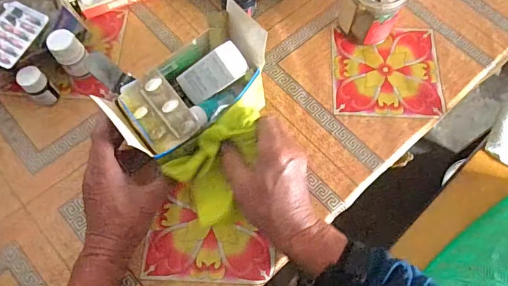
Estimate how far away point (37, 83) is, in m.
0.510
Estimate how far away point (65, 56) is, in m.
0.513
